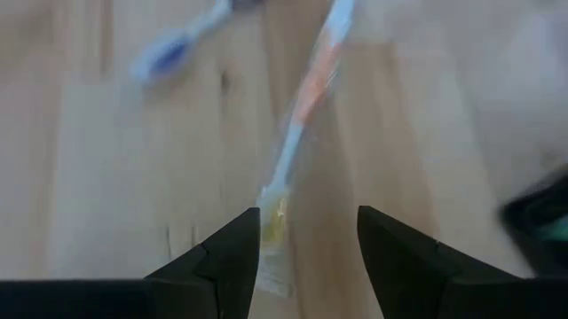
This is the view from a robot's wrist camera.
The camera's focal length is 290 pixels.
Is it the case that the spot at pixel (443,110) lies farther from the camera than the spot at pixel (109,35)?
Yes.
Does the spot at pixel (200,192) or the spot at pixel (416,27) sit farther from the camera? Answer in a sentence.
Between the spot at pixel (416,27) and the spot at pixel (200,192), the one that lies farther from the camera is the spot at pixel (416,27).
If I'm looking through this camera, how far away is the spot at pixel (534,142)? Answer in a sentence.
From the viewpoint of this photo, the spot at pixel (534,142) is 18.0 cm away.
